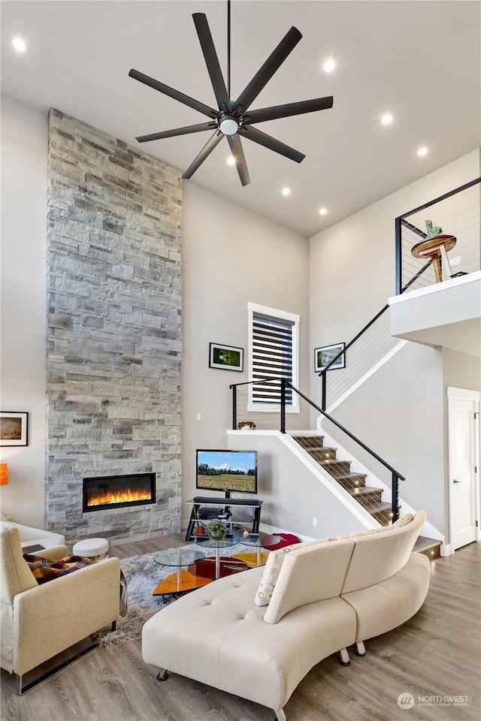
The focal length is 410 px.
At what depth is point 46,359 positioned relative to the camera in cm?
483

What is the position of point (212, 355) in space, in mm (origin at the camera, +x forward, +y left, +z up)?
(6586, 450, 78)

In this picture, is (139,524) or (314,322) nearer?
(139,524)

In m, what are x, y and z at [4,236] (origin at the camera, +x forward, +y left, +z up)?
(4.69, 2.69, 1.41)

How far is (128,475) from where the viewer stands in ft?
17.5

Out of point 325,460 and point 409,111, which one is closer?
point 409,111

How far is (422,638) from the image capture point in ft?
10.0

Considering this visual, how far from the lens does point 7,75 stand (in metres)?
4.57

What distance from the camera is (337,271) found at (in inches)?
310

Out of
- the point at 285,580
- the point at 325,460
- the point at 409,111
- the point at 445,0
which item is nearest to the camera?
the point at 285,580

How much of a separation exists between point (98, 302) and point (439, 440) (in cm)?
463

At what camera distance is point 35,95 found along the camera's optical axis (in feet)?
15.9

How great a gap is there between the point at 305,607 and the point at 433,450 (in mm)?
3331

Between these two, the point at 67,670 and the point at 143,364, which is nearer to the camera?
the point at 67,670

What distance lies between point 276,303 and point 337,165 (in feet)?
8.36

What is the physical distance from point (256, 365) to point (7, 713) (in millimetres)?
5656

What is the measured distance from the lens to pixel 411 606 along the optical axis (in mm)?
3135

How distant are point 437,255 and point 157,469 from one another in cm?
436

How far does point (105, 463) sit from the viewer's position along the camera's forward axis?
16.9 feet

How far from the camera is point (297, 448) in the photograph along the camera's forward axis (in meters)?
5.58

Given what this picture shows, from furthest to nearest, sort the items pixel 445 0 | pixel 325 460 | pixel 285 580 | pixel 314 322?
pixel 314 322 → pixel 325 460 → pixel 445 0 → pixel 285 580

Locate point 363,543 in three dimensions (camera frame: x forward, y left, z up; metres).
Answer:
(2.76, -0.82, -1.22)

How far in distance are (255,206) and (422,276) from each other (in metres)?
3.11
